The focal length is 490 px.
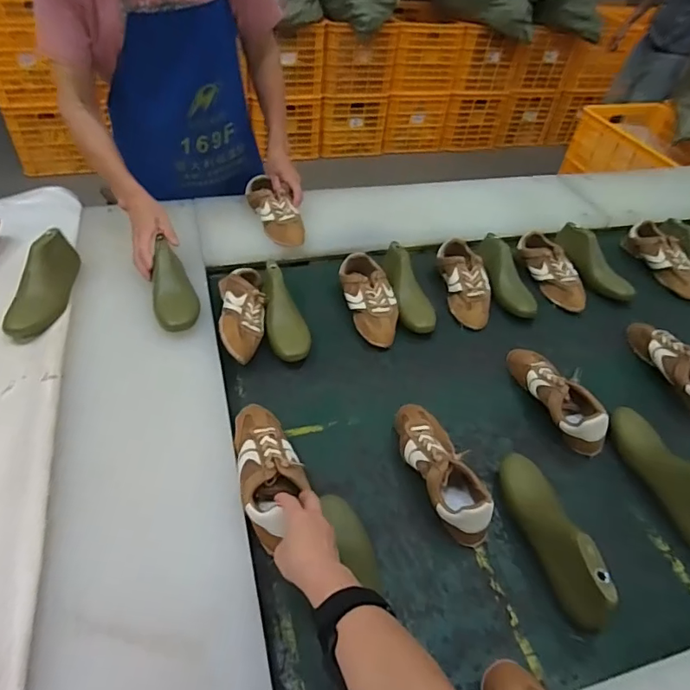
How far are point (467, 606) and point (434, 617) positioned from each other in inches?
1.75

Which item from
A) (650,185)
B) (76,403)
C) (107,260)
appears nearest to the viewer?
(76,403)

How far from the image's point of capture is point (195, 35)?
0.939 meters

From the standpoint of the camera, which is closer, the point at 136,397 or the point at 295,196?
the point at 136,397

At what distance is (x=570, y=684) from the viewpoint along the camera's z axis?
571mm

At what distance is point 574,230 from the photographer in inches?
45.49

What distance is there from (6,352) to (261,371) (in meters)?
0.410

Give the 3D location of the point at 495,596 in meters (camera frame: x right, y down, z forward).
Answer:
(0.191, 0.320, 0.628)

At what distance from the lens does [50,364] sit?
761mm

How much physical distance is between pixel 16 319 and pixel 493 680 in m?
0.847

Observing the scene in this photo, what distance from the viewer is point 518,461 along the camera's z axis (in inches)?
29.10

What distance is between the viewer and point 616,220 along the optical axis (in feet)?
4.421

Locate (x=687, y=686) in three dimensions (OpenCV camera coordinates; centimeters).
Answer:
(36.0, 35.9, 52.2)

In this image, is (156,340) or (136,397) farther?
(156,340)

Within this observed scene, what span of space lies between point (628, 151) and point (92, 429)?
2.038 meters

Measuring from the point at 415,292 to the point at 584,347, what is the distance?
34.7 centimetres

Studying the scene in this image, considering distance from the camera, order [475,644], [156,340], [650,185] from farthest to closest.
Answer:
[650,185] > [156,340] > [475,644]

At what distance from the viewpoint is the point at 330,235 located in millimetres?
1067

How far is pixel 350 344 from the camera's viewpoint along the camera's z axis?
3.061ft

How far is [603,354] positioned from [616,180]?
710mm

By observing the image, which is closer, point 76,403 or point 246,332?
point 76,403

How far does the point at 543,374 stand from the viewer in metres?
0.842

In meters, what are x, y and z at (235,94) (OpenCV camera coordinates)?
(-0.246, -0.560, 1.091)
